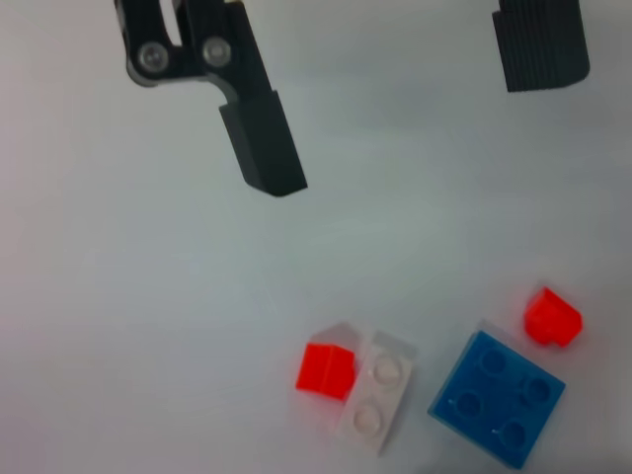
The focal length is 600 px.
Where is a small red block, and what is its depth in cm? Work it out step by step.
Pixel: (551, 321)
Edge pixels: (536, 341), (566, 303)
Size in pixels = √((566 − 536)² + (341 − 303)²) = 48 px
Real size ≈ 1.6 cm
Depth = focal length × real size / size in pixels = 600 × 1.6 / 48 = 20.0 cm
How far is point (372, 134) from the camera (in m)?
0.22
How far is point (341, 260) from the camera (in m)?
0.21
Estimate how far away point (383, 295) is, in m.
0.20
